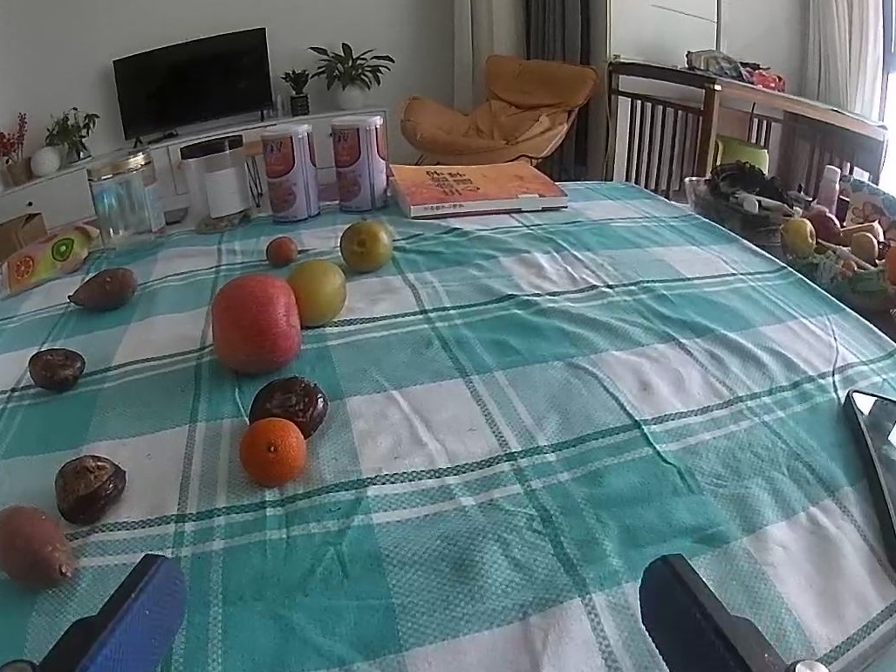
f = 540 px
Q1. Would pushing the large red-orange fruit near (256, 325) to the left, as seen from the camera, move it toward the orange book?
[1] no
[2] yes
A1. 1

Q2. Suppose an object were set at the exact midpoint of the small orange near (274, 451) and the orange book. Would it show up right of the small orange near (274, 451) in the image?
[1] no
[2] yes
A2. 2

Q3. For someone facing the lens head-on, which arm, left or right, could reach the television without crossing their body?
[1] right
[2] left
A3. 1

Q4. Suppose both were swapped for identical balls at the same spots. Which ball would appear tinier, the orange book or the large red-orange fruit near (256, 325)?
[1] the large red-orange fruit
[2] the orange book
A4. 2

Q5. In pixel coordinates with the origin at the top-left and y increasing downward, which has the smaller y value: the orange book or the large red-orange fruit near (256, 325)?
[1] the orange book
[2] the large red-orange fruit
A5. 1

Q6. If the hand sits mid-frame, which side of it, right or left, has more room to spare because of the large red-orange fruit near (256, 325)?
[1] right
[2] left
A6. 1

